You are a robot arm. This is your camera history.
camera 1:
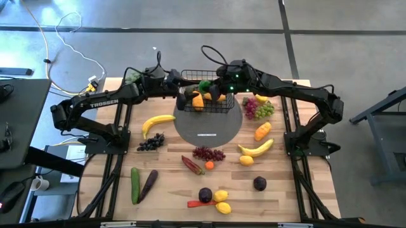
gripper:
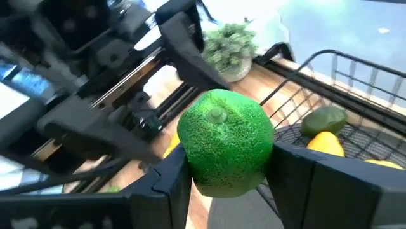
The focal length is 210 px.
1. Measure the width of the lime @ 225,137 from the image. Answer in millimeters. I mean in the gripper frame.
Roughly 40 millimetres
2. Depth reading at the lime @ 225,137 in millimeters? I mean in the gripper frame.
Roughly 82 millimetres
